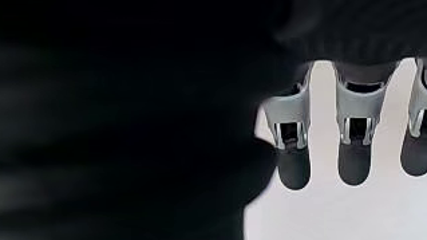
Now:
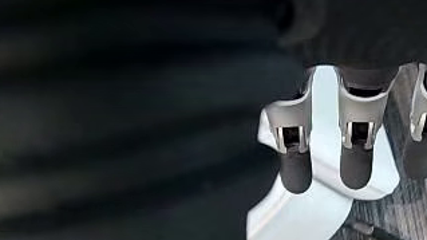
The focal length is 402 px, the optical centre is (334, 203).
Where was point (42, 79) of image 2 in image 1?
on the gripper
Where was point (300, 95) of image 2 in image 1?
on the gripper
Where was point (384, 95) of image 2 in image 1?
on the gripper
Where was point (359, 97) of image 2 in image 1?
on the gripper
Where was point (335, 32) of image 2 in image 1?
on the gripper
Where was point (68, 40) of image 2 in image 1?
on the gripper
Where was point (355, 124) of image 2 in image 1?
on the gripper
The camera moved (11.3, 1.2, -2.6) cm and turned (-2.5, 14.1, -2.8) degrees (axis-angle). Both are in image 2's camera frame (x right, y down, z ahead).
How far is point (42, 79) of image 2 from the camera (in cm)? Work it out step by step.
Same point in image 1: it moves with the camera, so can't triangulate
Depth ≈ 4.2 cm
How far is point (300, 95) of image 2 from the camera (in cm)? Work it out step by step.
Same point in image 1: it moves with the camera, so can't triangulate
Depth ≈ 11.8 cm
